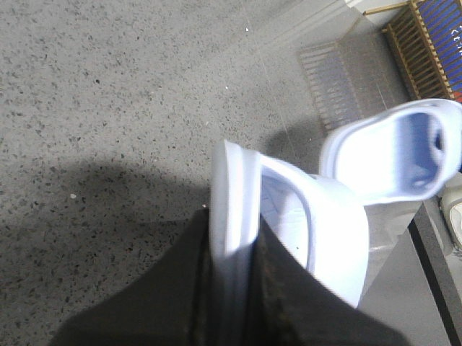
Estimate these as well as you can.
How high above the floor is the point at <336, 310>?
Its height is 157 millimetres.
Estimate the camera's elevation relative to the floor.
It's 188 millimetres up.
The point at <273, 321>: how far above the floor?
It's 148 millimetres up.
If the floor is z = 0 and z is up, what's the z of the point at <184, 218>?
Its height is 0 millimetres.
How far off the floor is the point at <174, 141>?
It's 0 millimetres up.
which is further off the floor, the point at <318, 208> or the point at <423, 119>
It's the point at <423, 119>.
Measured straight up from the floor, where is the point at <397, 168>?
Its height is 103 millimetres.
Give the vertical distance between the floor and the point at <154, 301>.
It's 132 millimetres up.
